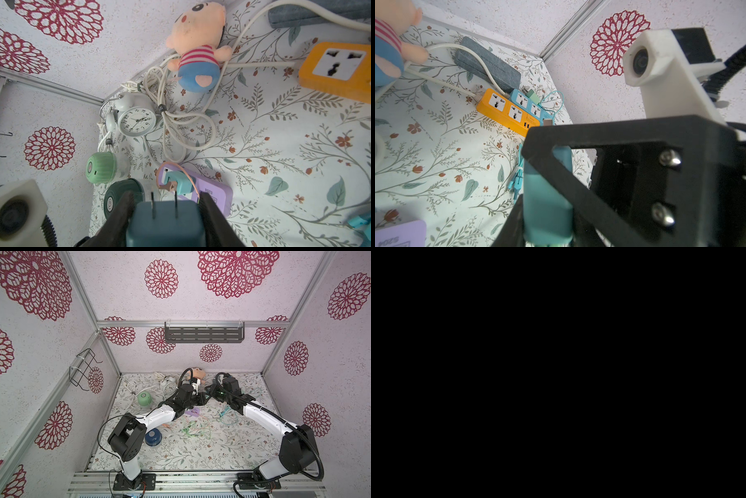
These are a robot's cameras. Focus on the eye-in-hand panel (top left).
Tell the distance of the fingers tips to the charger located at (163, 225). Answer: The fingertips are 0.017 metres from the charger located at (163, 225).
